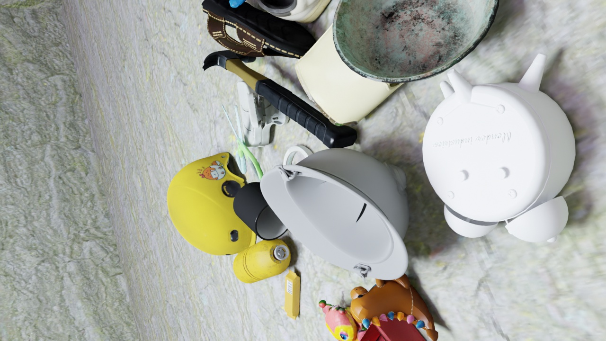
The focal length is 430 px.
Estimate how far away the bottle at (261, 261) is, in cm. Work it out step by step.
Opposite edges: (233, 269), (290, 251)
Physical size: about 11.3 cm
Size in pixels = sqrt((290 - 233)^2 + (269 - 251)^2) = 60 px
Distance from the camera = focal length * physical size / size in pixels = 430 * 11.3 / 60 = 81.0 cm
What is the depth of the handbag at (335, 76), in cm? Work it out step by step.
Opposite edges: (309, 49), (374, 109)
Physical size: about 10.9 cm
Size in pixels = sqrt((374 - 309)^2 + (109 - 49)^2) = 88 px
Distance from the camera = focal length * physical size / size in pixels = 430 * 10.9 / 88 = 53.3 cm
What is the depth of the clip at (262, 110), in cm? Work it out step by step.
Opposite edges: (237, 82), (286, 123)
Physical size: about 11.5 cm
Size in pixels = sqrt((286 - 237)^2 + (123 - 82)^2) = 64 px
Distance from the camera = focal length * physical size / size in pixels = 430 * 11.5 / 64 = 77.3 cm
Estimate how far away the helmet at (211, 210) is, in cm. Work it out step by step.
Opposite edges: (219, 153), (219, 255)
Physical size: about 22.5 cm
Size in pixels = 255 - 153 = 102 px
Distance from the camera = focal length * physical size / size in pixels = 430 * 22.5 / 102 = 94.9 cm
